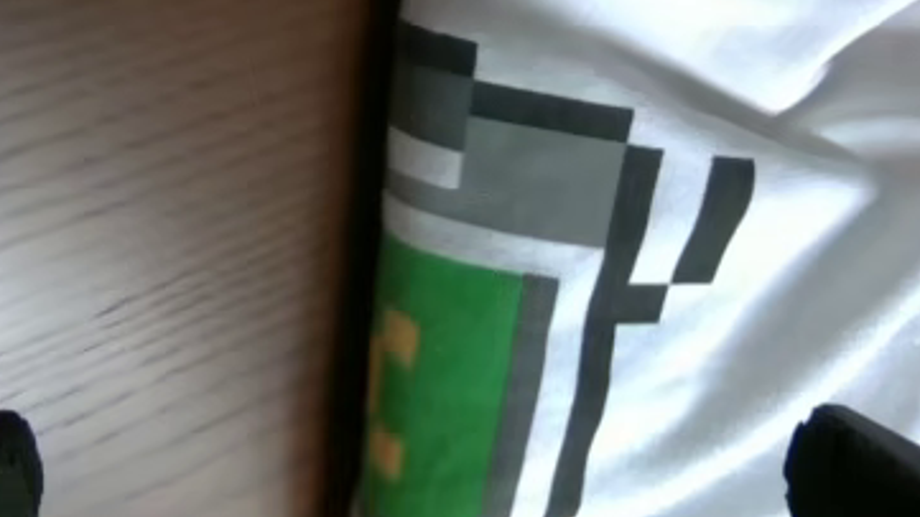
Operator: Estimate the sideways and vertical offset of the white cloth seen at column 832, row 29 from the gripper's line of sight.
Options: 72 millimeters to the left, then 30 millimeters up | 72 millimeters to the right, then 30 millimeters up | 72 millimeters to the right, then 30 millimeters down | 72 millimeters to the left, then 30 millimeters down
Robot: 72 millimeters to the right, then 30 millimeters up
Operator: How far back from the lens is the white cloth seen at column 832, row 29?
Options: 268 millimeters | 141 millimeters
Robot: 141 millimeters
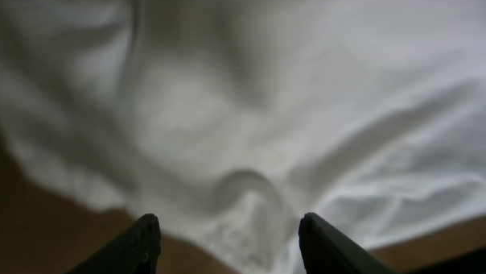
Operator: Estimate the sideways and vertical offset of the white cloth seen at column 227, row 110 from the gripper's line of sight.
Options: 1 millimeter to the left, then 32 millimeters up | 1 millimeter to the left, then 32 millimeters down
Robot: 1 millimeter to the left, then 32 millimeters up
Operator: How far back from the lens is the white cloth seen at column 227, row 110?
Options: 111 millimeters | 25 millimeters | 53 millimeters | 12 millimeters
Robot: 111 millimeters
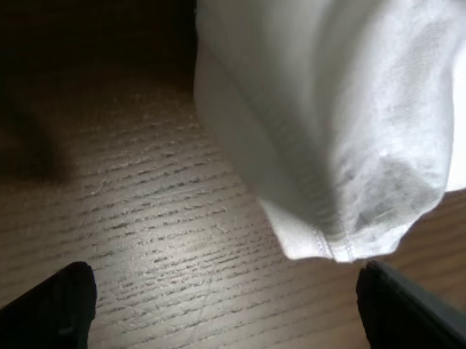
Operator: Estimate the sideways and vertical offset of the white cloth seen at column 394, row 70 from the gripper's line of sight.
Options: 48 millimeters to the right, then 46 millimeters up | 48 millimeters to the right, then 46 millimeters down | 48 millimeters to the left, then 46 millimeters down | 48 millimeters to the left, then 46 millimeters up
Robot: 48 millimeters to the right, then 46 millimeters up
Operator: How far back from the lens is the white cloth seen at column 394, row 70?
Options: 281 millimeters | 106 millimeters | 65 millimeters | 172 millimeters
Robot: 106 millimeters
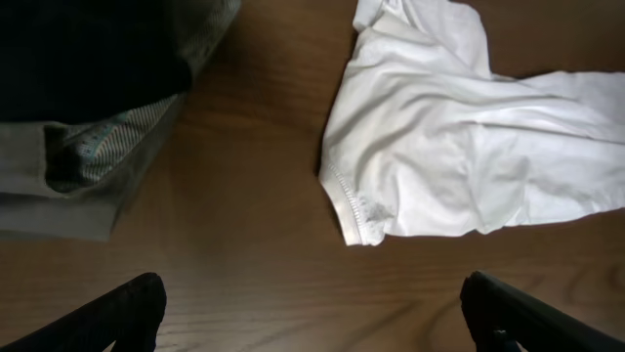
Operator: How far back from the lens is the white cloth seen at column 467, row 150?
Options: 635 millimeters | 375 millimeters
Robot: 375 millimeters
